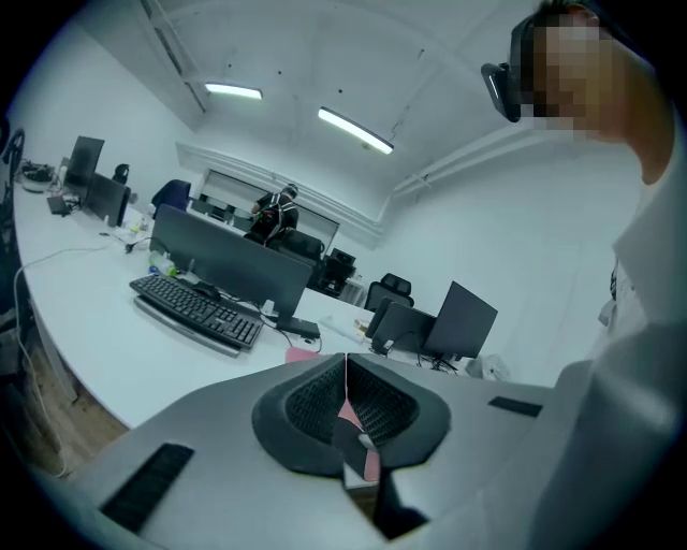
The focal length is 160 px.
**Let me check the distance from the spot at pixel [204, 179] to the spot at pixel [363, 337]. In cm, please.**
479.7 centimeters

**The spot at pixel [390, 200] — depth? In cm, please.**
325.2 centimeters

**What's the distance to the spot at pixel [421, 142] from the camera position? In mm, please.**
2050 millimeters

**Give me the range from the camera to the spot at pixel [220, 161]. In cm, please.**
267.4 centimeters

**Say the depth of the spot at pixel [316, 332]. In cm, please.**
63.6 centimeters

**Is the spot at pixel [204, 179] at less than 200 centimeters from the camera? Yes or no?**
no

